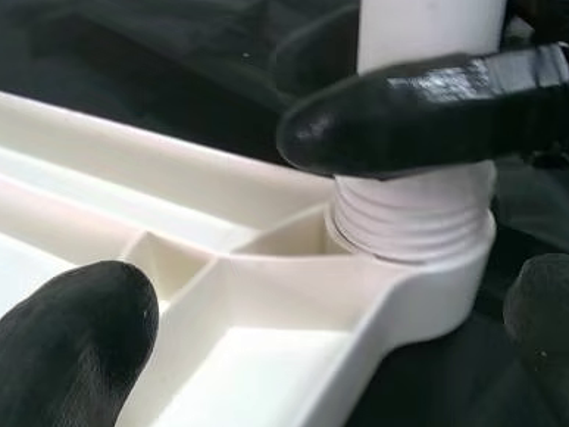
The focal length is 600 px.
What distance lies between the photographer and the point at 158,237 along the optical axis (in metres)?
0.190

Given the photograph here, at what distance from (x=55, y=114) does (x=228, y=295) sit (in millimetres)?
124

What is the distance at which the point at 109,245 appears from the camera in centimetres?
20.5

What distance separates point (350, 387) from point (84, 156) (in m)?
0.157

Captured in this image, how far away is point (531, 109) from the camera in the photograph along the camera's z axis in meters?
0.135

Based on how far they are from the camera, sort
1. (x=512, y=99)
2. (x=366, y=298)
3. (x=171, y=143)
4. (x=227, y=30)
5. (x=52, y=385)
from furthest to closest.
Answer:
(x=227, y=30) → (x=171, y=143) → (x=366, y=298) → (x=512, y=99) → (x=52, y=385)

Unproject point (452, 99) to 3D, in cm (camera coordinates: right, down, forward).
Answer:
(3.7, -2.5, 13.4)

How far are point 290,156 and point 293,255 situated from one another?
0.151 ft

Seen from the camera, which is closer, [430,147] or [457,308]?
[430,147]

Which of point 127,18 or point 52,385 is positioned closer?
point 52,385

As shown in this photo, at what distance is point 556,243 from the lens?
221 mm

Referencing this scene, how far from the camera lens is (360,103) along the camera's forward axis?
13.8 centimetres

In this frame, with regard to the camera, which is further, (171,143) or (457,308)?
(171,143)

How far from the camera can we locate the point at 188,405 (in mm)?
168

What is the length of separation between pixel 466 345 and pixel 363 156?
76 mm

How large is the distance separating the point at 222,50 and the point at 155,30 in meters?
0.054

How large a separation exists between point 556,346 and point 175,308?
0.106 meters

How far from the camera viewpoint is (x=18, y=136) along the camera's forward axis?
10.73 inches

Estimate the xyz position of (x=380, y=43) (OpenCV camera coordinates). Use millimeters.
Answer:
(24, -42, 154)

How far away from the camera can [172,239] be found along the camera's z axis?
18.6cm

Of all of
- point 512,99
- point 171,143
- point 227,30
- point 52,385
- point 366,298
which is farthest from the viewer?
point 227,30

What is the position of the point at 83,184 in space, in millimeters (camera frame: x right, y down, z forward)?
(-86, -12, 260)

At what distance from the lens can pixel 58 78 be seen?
36.0cm
